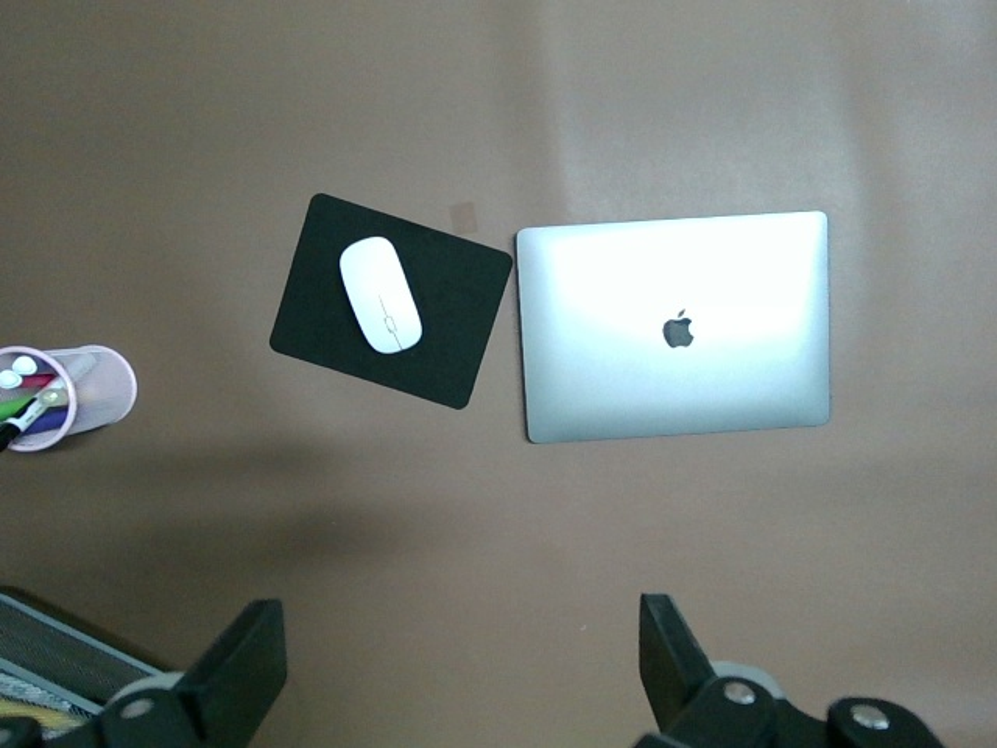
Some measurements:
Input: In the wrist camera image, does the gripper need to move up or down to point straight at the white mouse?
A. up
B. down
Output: A. up
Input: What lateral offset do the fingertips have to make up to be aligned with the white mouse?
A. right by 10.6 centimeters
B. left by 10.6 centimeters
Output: B. left by 10.6 centimeters
